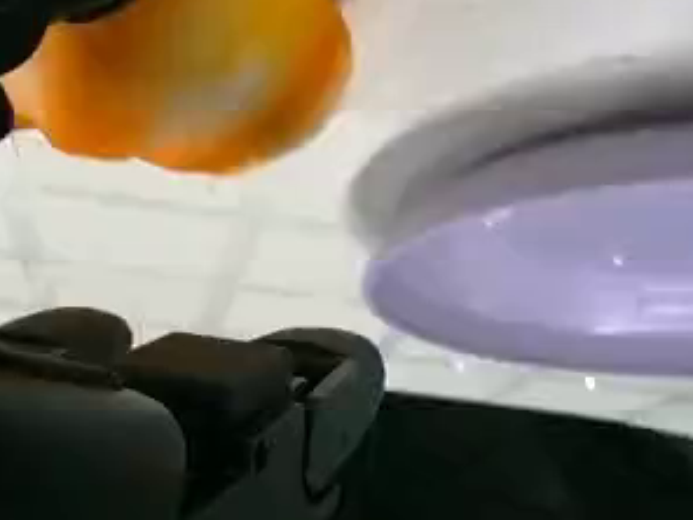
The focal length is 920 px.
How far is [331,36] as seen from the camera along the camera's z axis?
18.9 centimetres

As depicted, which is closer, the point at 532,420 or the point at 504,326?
the point at 504,326

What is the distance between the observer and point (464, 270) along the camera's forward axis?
341 millimetres

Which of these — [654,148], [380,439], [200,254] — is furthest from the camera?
[380,439]

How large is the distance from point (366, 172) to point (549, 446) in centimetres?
77.0

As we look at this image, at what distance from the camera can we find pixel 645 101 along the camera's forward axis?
0.237 metres

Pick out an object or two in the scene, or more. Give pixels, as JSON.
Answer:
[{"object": "bread", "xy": [214, 66]}]

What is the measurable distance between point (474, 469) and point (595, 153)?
79.5 centimetres

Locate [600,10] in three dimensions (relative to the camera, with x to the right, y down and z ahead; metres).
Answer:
(0.053, -0.053, 0.202)

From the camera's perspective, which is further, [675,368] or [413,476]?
[413,476]

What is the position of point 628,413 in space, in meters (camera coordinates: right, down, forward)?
(0.168, 0.092, 0.596)

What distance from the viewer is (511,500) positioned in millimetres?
985

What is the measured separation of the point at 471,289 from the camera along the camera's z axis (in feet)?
1.160

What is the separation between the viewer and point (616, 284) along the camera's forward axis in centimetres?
36.1

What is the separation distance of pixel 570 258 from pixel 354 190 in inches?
3.59

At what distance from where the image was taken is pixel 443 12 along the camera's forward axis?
0.674 feet

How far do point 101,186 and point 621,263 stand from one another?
186 mm

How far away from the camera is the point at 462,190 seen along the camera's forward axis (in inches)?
9.95
